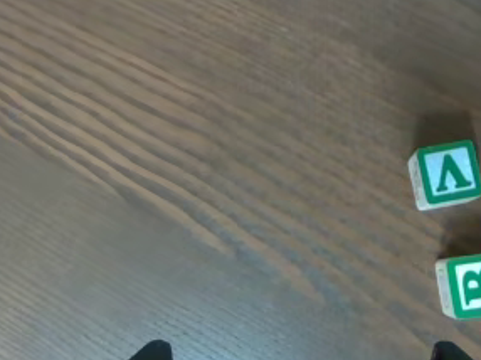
> Which half of the frame is the better place to drop a tool that must not touch the pale block near x=443, y=165, right or left?
left
> Scanning this image left to right, as in English, would you reach the pale block near x=443, y=165 after or before the centre?
after
